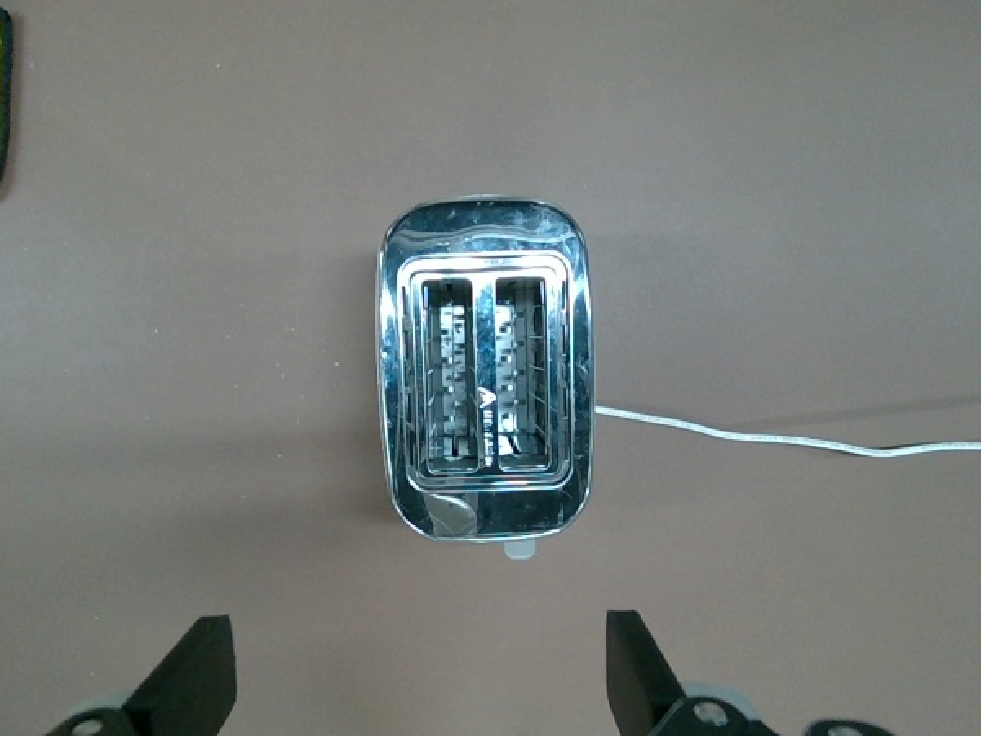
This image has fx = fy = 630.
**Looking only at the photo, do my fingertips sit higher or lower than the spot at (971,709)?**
Higher.

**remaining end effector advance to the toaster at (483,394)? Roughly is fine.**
294 millimetres.

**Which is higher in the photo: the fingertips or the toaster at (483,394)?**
The toaster at (483,394).

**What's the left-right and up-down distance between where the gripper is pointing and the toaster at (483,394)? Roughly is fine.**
29 millimetres right; 26 millimetres up.

